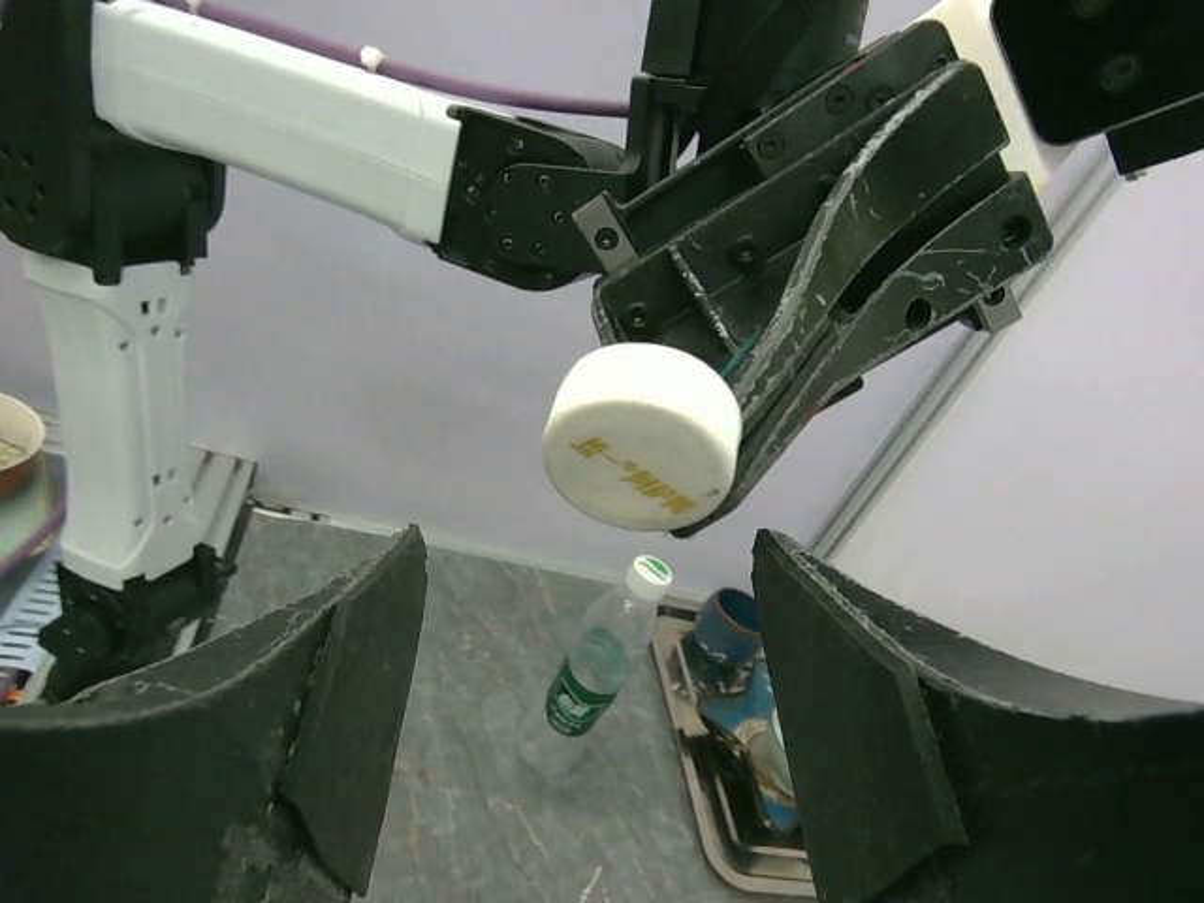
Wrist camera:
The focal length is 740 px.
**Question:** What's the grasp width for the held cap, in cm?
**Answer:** approximately 2.7 cm

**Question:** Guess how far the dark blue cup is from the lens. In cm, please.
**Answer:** approximately 87.0 cm

